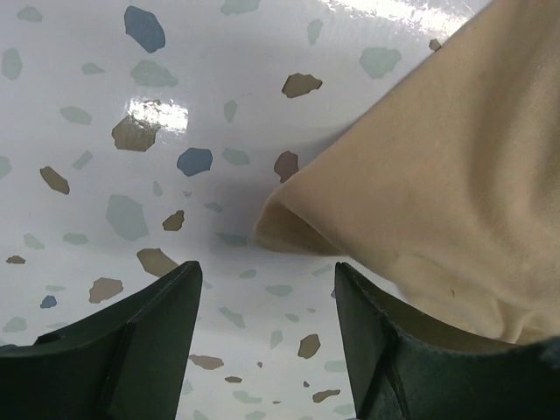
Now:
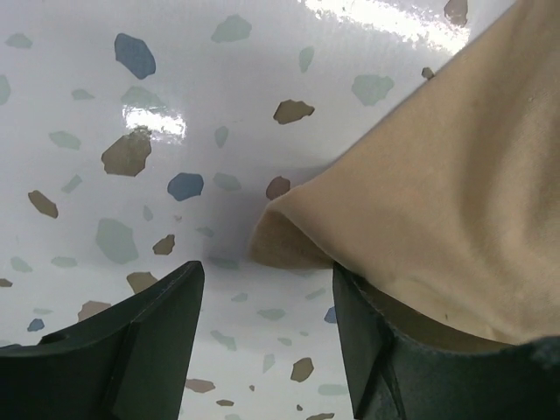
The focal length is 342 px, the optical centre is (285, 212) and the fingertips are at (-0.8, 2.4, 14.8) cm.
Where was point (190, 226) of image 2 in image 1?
[199, 201]
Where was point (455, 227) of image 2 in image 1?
[462, 200]
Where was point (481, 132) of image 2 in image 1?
[488, 103]
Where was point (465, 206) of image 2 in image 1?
[472, 178]
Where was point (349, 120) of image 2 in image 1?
[357, 93]
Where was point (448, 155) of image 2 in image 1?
[454, 127]
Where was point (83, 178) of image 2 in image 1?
[94, 153]
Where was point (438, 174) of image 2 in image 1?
[446, 147]
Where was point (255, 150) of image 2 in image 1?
[264, 124]
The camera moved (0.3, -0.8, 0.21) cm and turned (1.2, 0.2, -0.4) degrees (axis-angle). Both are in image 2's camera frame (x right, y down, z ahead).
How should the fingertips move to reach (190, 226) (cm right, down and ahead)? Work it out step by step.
Match in image 1: (199, 201)
Lens distortion: small
Without the rotation = (199, 201) rotated by (-1.2, -0.2, 0.4) degrees = (198, 208)
Shift in y = 208 - 226 = -18 px
Pixels from centre = 208 - 212 = -4 px
Depth = (focal length * move down - pixels from centre * move ahead) / shift = (342 * (-0.8) - (-4) * 0.21) / (-18) = (-273.6 - (-0.84)) / (-18) = -272.76 / (-18) = 15.2 cm
Right of the camera = (x - centre x) * depth / focal length = (190 - 285) * 15.2 / 342 = -4.2 cm
Down from the camera = (y - centre y) * depth / focal length = (226 - 212) * 15.2 / 342 = 0.6 cm
From the fingertips = (right, down, depth) - fingertips = (-4.2, 0.6, 15.2) - (-0.8, 2.4, 14.8) = (-3.4, -1.8, 0.4) cm
Between the fingers? no
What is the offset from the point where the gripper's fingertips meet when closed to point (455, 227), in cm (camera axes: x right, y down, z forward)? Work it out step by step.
Match in image 1: (462, 200)
Lens distortion: small
Without the rotation = (462, 200) rotated by (-1.2, -0.2, 0.4) degrees = (460, 208)
Shift in y = 208 - 227 = -19 px
Pixels from centre = 208 - 212 = -4 px
Depth = (focal length * move down - pixels from centre * move ahead) / shift = (342 * (-0.8) - (-4) * 0.21) / (-19) = (-273.6 - (-0.84)) / (-19) = -272.76 / (-19) = 14.4 cm
Right of the camera = (x - centre x) * depth / focal length = (455 - 285) * 14.4 / 342 = 7.2 cm
Down from the camera = (y - centre y) * depth / focal length = (227 - 212) * 14.4 / 342 = 0.6 cm
From the fingertips = (right, down, depth) - fingertips = (7.2, 0.6, 14.4) - (-0.8, 2.4, 14.8) = (8.0, -1.8, -0.4) cm
Between the fingers? no
